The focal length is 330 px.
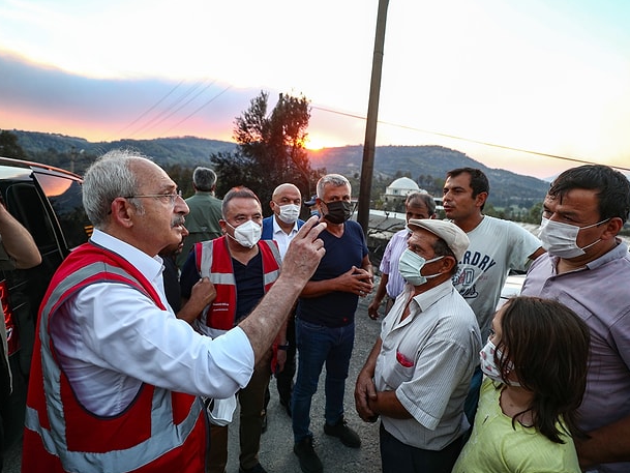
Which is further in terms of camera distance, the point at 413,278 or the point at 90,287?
the point at 413,278

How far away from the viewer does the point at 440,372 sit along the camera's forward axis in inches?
59.8

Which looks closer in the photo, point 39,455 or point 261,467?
point 39,455

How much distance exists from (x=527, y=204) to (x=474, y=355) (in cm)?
8607

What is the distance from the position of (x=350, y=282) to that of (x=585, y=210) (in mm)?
1531

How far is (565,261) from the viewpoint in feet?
5.38

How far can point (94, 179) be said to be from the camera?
1.30 metres

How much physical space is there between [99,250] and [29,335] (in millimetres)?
1919

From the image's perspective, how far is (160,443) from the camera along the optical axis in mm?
1212

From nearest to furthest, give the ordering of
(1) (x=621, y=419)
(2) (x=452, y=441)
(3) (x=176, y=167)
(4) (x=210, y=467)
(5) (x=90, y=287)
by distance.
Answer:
1. (5) (x=90, y=287)
2. (1) (x=621, y=419)
3. (2) (x=452, y=441)
4. (4) (x=210, y=467)
5. (3) (x=176, y=167)

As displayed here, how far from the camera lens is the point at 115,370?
1.09 m

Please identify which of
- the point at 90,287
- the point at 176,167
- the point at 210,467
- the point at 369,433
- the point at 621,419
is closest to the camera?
the point at 90,287

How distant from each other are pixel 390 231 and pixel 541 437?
49.1ft

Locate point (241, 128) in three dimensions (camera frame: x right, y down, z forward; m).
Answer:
(-6.03, -8.94, 27.66)

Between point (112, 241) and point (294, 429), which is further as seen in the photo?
point (294, 429)

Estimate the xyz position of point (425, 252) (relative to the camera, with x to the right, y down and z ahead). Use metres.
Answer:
(0.63, 0.09, 1.81)

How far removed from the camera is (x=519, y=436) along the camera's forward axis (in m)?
1.18

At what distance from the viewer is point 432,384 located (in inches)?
59.9

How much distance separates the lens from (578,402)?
47.4 inches

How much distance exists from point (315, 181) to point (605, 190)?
26491mm

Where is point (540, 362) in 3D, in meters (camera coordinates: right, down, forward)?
(0.85, 0.48, 1.19)

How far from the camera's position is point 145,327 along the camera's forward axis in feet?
3.38

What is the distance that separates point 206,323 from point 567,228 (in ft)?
7.36
